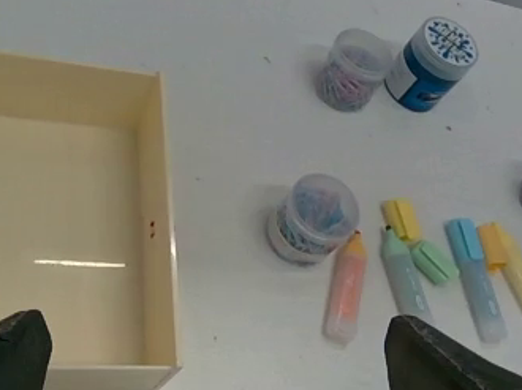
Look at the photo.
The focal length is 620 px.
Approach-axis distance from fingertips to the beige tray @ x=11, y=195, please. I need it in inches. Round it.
10 inches
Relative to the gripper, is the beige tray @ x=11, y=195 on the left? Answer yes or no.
yes
